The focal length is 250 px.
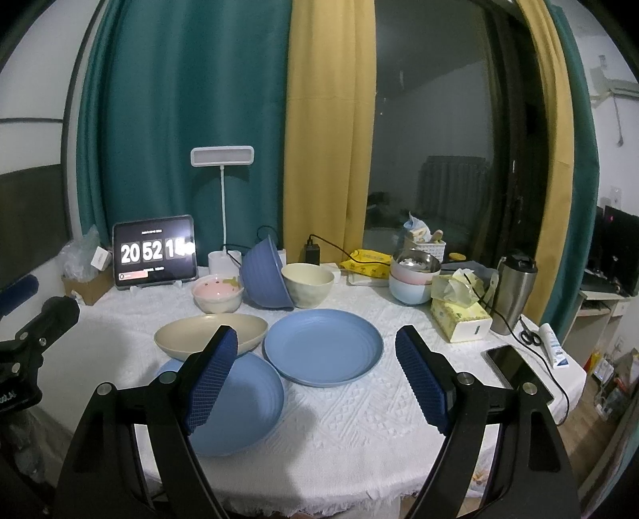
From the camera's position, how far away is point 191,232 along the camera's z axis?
610 mm

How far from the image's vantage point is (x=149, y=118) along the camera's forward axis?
496 mm

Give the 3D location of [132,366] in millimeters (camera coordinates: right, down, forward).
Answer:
(-307, 177, 297)

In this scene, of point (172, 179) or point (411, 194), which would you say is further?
point (411, 194)

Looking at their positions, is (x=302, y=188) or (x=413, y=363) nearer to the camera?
(x=413, y=363)

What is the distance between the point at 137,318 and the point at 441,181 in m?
1.221

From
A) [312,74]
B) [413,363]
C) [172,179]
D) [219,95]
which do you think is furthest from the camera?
[172,179]

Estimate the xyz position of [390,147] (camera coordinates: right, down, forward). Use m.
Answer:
(0.290, -0.440, 0.857)

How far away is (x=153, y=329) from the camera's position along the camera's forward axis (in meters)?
0.398

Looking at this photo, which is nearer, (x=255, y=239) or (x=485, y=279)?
(x=485, y=279)

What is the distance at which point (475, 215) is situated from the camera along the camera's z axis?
113.9cm

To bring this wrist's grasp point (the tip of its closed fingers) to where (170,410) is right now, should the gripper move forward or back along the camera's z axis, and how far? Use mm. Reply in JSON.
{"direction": "back", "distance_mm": 73}

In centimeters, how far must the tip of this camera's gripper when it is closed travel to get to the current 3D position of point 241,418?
22.7

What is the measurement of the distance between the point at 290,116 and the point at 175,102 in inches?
13.75

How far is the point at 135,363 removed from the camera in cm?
30.6

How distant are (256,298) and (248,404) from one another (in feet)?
0.754

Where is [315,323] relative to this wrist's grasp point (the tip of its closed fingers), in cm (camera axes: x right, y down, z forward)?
(-0.2, 8.4, 32.9)

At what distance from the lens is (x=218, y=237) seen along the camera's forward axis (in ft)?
2.115

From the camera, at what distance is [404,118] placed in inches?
32.41

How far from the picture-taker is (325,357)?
376 mm

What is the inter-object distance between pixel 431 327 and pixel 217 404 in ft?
1.356

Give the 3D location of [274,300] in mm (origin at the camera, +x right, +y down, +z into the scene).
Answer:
(-81, 77, 469)

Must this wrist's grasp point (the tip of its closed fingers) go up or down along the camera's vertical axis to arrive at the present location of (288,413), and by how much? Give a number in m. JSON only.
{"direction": "down", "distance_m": 0.162}

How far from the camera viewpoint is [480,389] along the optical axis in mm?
63

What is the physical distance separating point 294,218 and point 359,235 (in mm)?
187

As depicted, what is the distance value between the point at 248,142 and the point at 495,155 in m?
1.211

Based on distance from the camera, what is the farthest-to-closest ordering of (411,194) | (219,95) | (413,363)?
(411,194) → (219,95) → (413,363)
